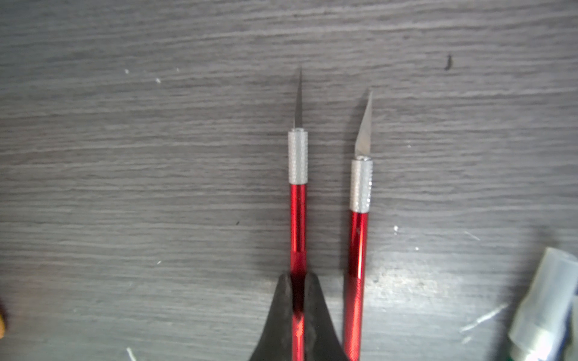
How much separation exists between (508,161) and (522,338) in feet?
0.24

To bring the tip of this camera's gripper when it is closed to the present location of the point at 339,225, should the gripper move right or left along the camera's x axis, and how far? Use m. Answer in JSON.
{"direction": "right", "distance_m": 0.019}

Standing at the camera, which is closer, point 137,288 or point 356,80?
point 356,80

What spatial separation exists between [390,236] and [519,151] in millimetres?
55

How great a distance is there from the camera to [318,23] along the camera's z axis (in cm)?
7.5

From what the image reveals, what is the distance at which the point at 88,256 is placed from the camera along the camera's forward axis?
10.3cm

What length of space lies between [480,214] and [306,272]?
7.4cm

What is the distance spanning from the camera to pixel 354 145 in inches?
3.18

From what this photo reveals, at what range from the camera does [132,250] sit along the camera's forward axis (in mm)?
99

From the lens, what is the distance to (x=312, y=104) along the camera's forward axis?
3.13 inches

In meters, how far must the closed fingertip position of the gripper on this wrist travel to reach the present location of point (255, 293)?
0.02

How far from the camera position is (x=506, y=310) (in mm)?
85

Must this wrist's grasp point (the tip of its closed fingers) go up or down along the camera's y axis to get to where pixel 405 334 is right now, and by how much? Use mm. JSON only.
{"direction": "down", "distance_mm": 18}

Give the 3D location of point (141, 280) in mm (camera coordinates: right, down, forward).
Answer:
(-77, 51, 102)

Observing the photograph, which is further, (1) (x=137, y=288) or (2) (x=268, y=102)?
(1) (x=137, y=288)

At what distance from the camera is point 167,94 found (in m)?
0.09

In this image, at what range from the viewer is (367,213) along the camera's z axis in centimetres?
8.2

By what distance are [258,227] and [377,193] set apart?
0.05 metres

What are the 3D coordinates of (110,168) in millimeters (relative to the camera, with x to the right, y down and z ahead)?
(-85, -2, 93)

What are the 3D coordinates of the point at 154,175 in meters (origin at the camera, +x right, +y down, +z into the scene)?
(-0.063, 0.001, 0.091)

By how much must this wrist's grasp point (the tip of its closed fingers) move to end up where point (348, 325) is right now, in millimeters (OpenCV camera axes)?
(24, 14, -4)

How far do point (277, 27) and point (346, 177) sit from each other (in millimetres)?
60

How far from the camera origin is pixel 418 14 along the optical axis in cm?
7.1
